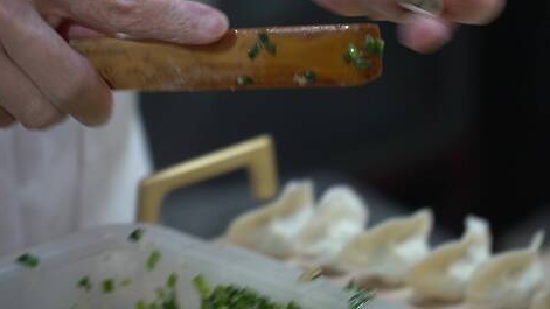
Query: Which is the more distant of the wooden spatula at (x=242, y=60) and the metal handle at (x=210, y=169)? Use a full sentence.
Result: Between the metal handle at (x=210, y=169) and the wooden spatula at (x=242, y=60), the one that lies farther from the camera is the metal handle.
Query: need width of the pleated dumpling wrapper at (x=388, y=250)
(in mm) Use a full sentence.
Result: Measured across, the pleated dumpling wrapper at (x=388, y=250) comes to 40 mm.
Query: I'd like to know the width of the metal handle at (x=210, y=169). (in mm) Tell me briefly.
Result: The metal handle at (x=210, y=169) has a width of 16 mm.
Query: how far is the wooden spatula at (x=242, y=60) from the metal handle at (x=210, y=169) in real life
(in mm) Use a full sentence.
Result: The Euclidean distance from the metal handle at (x=210, y=169) to the wooden spatula at (x=242, y=60) measures 303 mm.
